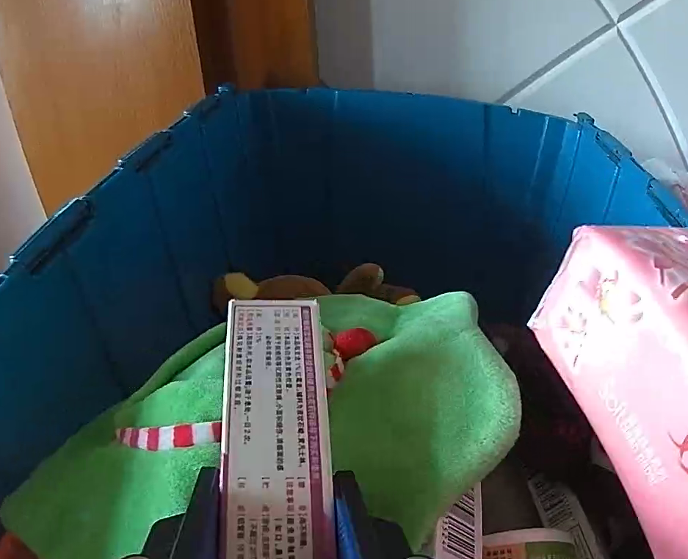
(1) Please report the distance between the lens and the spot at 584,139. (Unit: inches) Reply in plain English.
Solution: The spot at 584,139 sits 16.1in from the camera.
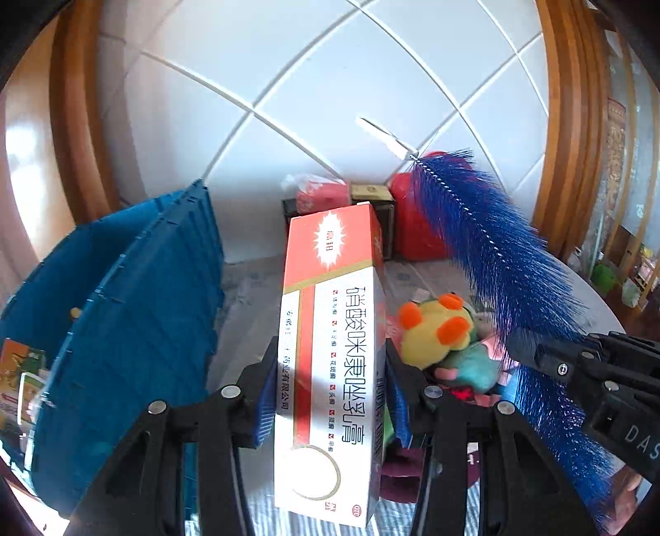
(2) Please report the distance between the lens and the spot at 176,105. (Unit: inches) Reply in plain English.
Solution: The spot at 176,105 sits 17.7in from the camera.
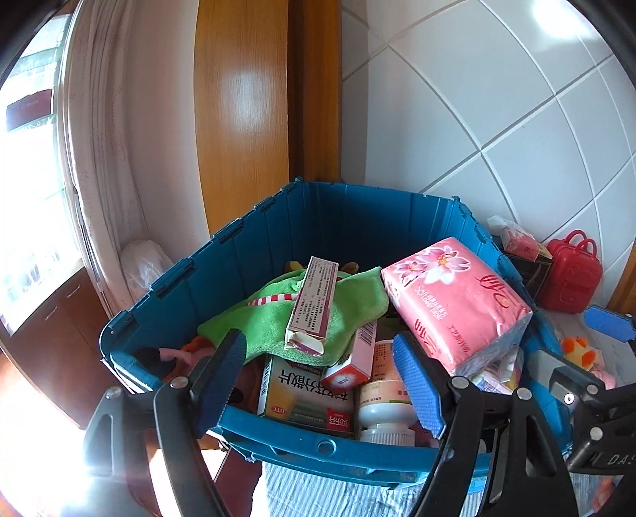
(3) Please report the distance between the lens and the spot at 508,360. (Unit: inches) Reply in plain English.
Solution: The spot at 508,360 sits 6.1in from the camera.
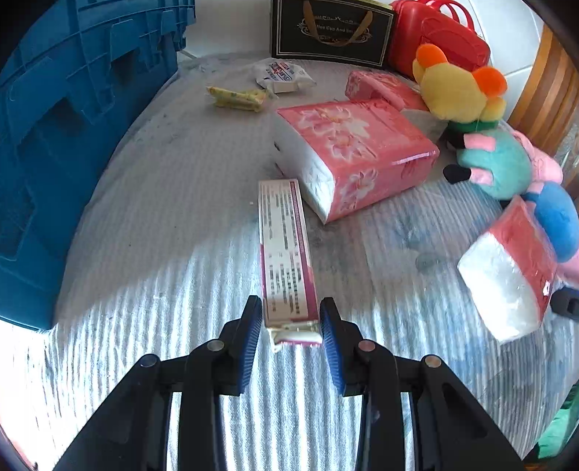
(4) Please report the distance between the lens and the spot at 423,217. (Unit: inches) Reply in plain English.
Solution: The spot at 423,217 sits 7.4in from the camera.
